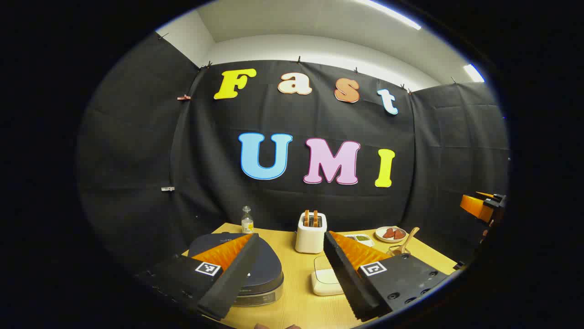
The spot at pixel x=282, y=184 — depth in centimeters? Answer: Roughly 81.9 centimeters.
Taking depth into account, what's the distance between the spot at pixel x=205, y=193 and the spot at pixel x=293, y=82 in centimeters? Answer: Roughly 102.4 centimeters.
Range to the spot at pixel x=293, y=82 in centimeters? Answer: Roughly 85.3 centimeters.
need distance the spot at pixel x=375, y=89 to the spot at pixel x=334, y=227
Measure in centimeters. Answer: Roughly 117.8 centimeters.
